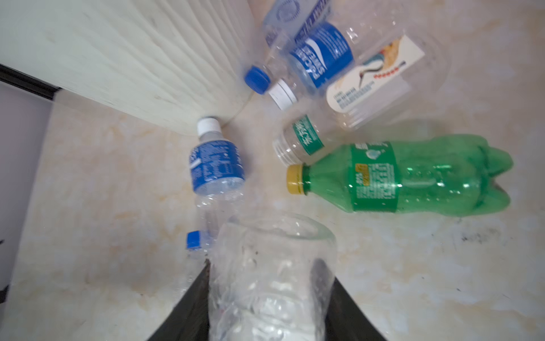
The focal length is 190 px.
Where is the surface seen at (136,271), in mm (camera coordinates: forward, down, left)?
(303, 163, 204)

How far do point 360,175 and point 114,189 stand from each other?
424 millimetres

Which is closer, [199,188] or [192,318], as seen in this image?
[192,318]

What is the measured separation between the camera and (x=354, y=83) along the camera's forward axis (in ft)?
0.568

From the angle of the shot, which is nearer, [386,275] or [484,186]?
[484,186]

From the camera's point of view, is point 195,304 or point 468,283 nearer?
point 195,304

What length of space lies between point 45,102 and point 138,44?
71.7 centimetres

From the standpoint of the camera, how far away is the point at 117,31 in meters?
0.140

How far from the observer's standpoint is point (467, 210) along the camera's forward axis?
0.462ft

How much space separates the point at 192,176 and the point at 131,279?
0.216 metres

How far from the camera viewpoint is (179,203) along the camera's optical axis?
0.299 metres

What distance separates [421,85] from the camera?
0.162m

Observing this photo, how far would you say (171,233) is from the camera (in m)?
0.293

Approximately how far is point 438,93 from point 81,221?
607 millimetres

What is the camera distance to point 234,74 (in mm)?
241

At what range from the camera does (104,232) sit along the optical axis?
351 millimetres

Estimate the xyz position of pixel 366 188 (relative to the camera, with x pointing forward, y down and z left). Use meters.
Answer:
(0.154, 0.020, -0.082)
